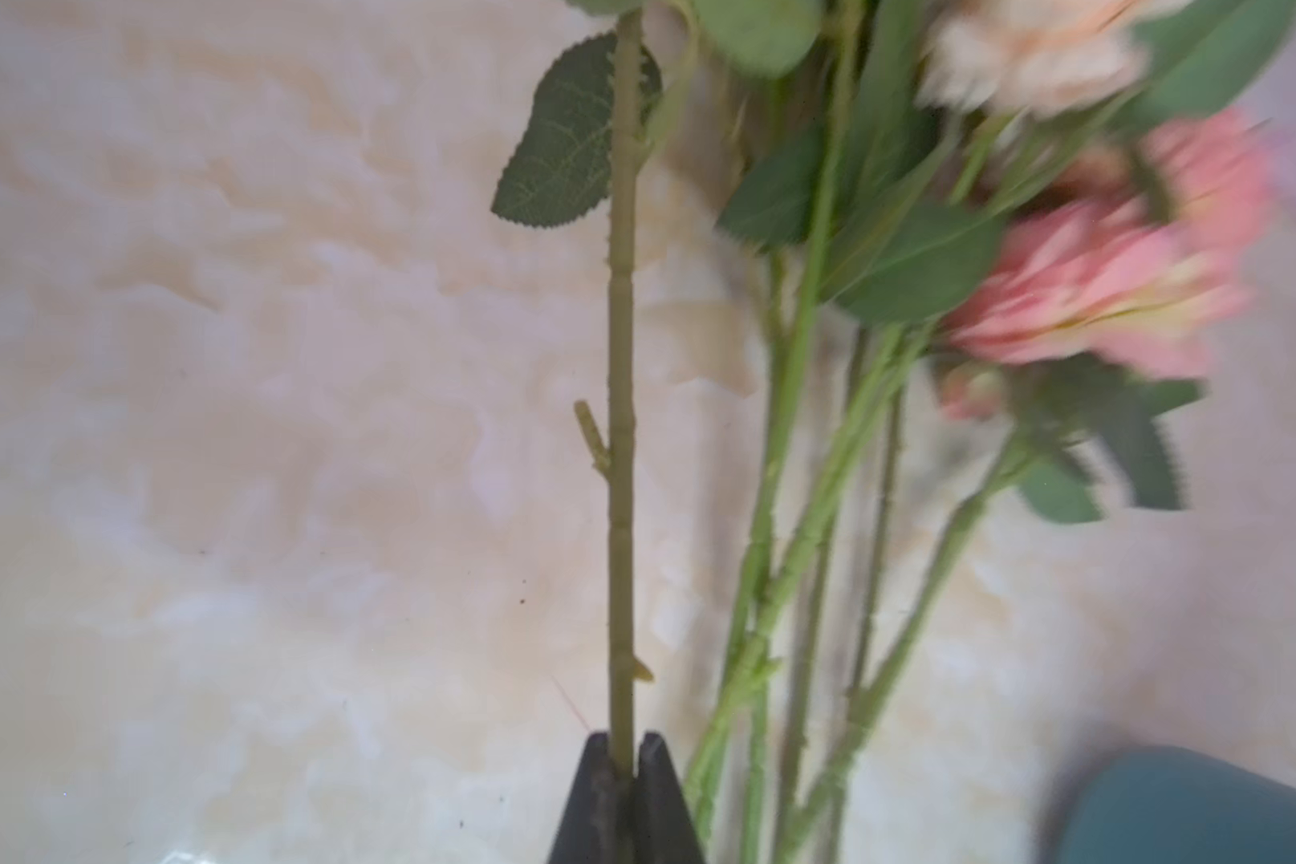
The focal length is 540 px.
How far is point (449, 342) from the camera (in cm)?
15.2
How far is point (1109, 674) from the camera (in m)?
0.20
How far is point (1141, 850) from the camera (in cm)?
16.2
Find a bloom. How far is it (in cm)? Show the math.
Position in the image: (1103, 285)
Endpoints: (991, 275), (1247, 301)
Apparent size = √((1247 - 991)² + (301 - 275)²) = 257 px
True size ≈ 7.0 cm
Depth = focal length · true size / apparent size = 540 · 7.0 / 257 = 14.7 cm
